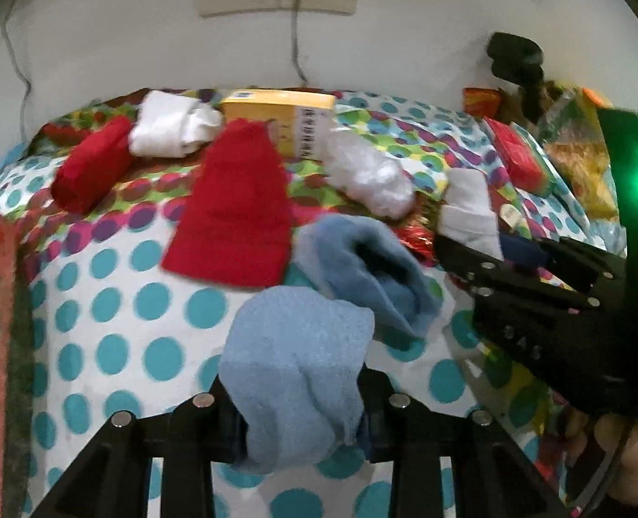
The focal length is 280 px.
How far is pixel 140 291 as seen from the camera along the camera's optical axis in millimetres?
141

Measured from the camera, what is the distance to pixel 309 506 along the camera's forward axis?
8.8 cm

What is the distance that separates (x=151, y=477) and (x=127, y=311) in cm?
9.5

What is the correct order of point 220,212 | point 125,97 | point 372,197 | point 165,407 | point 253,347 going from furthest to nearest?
point 125,97 > point 372,197 > point 220,212 > point 165,407 > point 253,347

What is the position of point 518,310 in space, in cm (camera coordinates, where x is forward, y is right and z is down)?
(9.2, 8.2, 2.0)

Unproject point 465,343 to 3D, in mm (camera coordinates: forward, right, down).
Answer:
(142, 86, 48)

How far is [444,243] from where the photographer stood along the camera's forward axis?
0.518 feet

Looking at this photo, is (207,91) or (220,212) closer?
(220,212)

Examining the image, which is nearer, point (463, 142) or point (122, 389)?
point (122, 389)

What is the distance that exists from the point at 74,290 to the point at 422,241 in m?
0.230

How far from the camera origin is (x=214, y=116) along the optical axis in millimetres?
200

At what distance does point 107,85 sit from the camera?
217mm

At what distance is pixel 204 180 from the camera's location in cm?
14.3

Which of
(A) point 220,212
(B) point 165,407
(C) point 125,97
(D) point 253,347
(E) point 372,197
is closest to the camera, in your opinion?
(D) point 253,347

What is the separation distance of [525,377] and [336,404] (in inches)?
5.51

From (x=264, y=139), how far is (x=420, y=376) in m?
0.155

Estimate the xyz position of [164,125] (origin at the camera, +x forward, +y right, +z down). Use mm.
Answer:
(185, -124, -112)

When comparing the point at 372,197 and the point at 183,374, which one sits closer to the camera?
the point at 183,374

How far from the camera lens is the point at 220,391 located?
7.7 centimetres

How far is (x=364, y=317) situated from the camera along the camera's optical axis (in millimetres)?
91

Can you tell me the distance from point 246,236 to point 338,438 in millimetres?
108

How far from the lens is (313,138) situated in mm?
205

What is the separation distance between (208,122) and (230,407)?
0.691 feet
